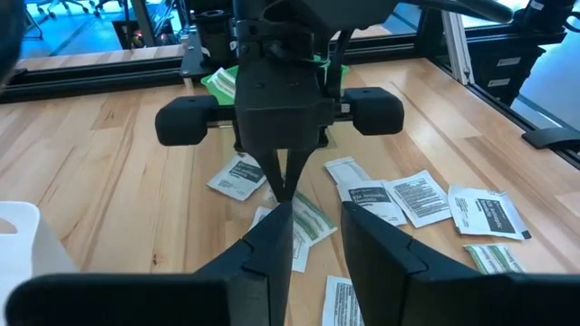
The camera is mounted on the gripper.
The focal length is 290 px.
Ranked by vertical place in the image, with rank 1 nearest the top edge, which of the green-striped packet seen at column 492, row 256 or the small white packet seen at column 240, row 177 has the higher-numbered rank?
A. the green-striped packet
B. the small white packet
A

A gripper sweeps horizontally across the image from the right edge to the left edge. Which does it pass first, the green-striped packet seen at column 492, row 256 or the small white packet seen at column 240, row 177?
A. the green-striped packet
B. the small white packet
A

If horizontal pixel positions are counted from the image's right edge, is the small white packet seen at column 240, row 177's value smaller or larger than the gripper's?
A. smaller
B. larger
B

